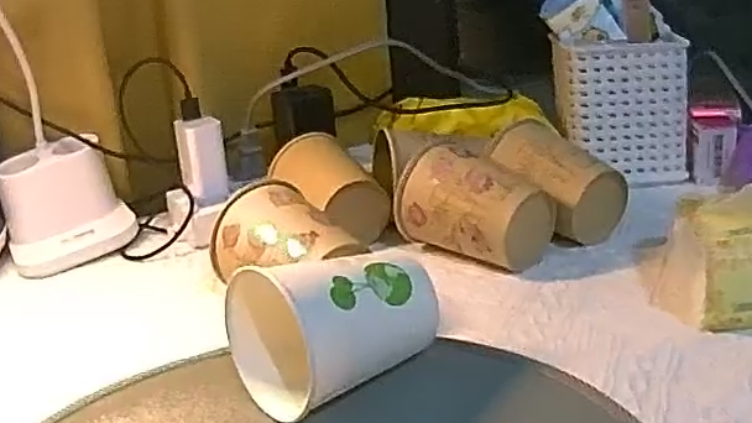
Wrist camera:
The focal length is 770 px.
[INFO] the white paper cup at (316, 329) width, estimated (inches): 2
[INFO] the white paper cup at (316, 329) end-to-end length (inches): 4
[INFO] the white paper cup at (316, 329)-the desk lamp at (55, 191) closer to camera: white paper cup
